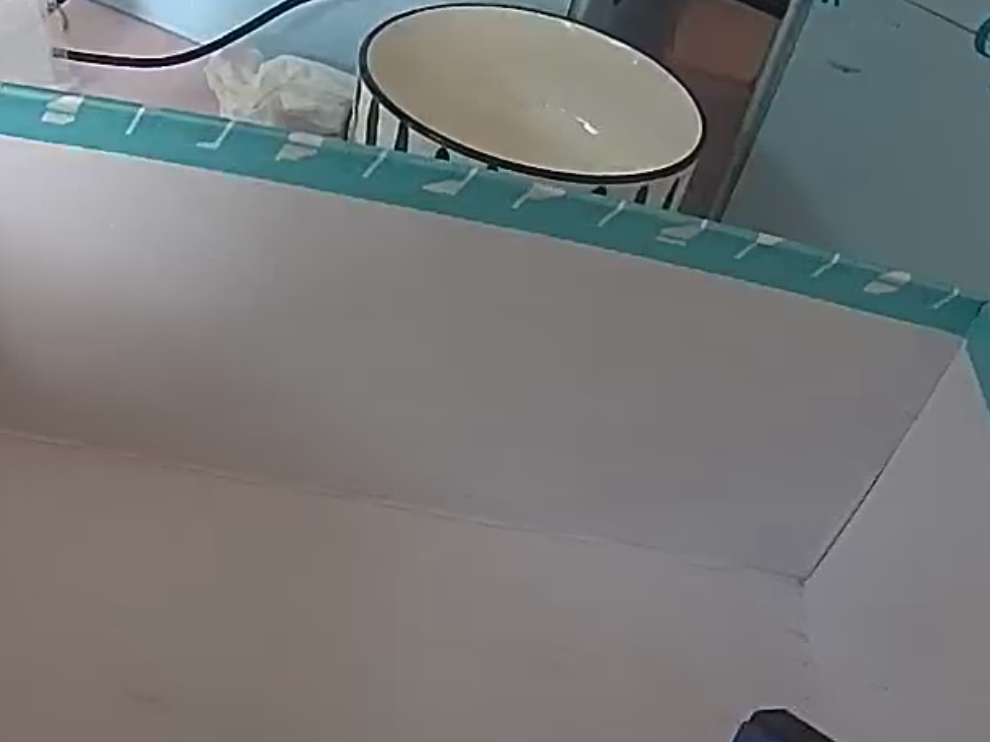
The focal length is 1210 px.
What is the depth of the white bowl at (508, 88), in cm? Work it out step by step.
Real size ~ 10.8 cm
Edges: (361, 58), (702, 130)
Size in pixels = sqrt((702 - 361)**2 + (130 - 58)**2) = 349 px
Depth = focal length * real size / size in pixels = 1210 * 10.8 / 349 = 37.4 cm
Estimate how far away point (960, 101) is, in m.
0.344
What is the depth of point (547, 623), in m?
0.320
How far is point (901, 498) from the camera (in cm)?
29.1
